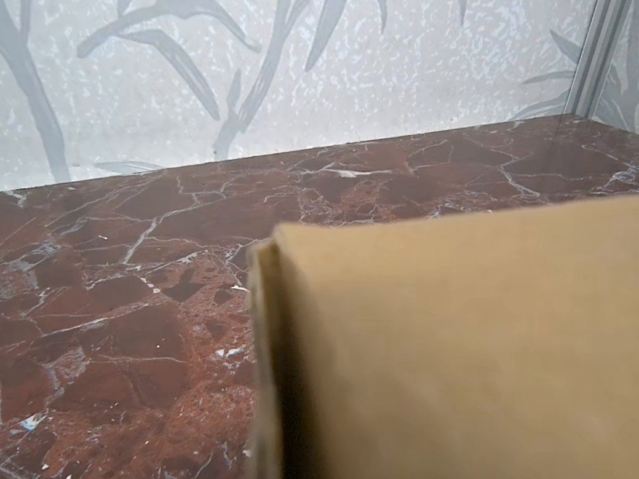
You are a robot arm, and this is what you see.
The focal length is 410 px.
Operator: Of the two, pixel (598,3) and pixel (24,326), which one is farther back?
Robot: From the camera's viewpoint, the farther of pixel (598,3) and pixel (24,326) is pixel (598,3).
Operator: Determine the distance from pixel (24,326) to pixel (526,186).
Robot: The real-world distance between pixel (24,326) and pixel (526,186) is approximately 49.1 centimeters.
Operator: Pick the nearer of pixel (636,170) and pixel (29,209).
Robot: Of pixel (29,209) and pixel (636,170), the one nearer the lens is pixel (29,209).
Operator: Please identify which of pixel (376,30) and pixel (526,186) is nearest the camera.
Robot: Comparing how far pixel (376,30) and pixel (526,186) are from the camera, the nearer is pixel (526,186).
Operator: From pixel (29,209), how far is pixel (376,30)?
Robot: Pixel (29,209) and pixel (376,30) sit about 48.4 centimeters from each other.
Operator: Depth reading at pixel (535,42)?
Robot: Relative to the camera, pixel (535,42) sits at a depth of 70.0 centimeters.
